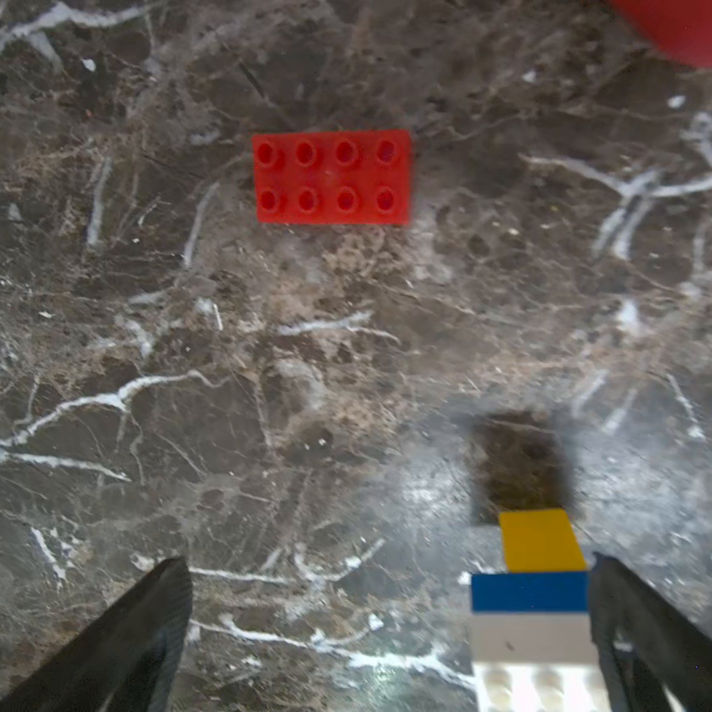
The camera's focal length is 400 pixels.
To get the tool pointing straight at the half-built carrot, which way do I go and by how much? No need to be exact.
right: 6 cm, then down: 6 cm

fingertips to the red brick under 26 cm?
yep

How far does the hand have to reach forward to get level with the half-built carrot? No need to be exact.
4 cm

